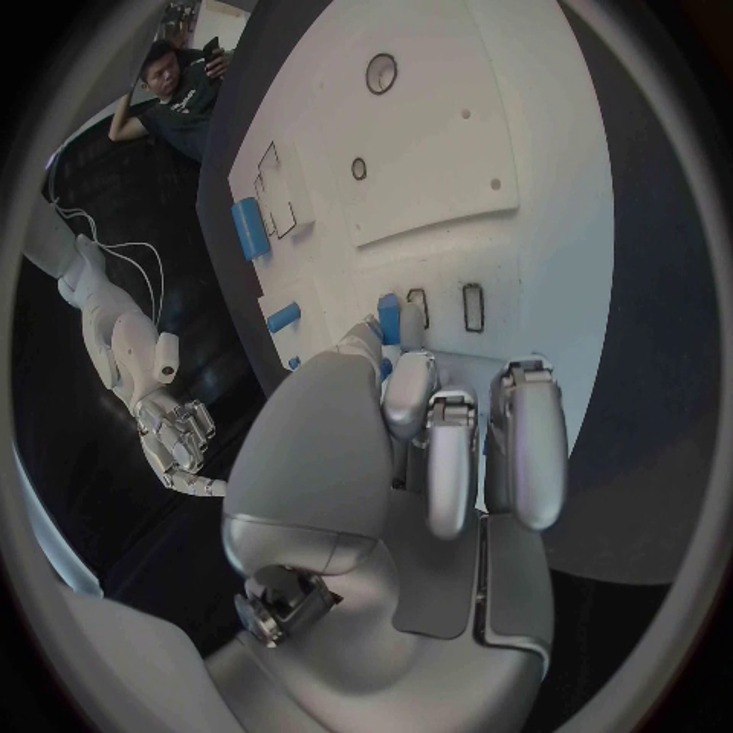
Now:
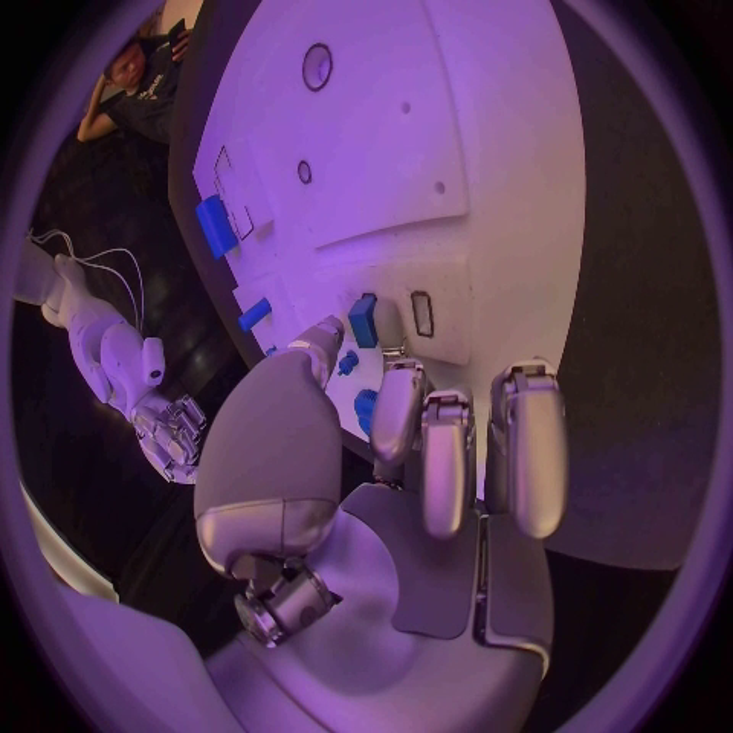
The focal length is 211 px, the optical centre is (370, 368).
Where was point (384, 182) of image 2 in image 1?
[442, 178]
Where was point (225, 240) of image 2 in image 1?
[257, 243]
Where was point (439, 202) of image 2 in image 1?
[494, 196]
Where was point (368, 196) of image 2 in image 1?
[425, 190]
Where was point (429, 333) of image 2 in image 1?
[479, 328]
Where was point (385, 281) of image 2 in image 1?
[436, 275]
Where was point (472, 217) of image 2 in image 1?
[522, 212]
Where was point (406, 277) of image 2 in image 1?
[459, 269]
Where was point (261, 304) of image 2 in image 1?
[290, 309]
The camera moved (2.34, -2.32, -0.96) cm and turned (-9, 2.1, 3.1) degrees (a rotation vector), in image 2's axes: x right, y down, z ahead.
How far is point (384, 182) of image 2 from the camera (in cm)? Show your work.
In image 1: (442, 178)
Lens distortion: too large to triangulate
Depth by eye ≈ 8.7 cm
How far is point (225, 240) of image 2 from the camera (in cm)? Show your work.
In image 1: (257, 243)
Lens distortion: too large to triangulate
Depth by eye ≈ 19.8 cm
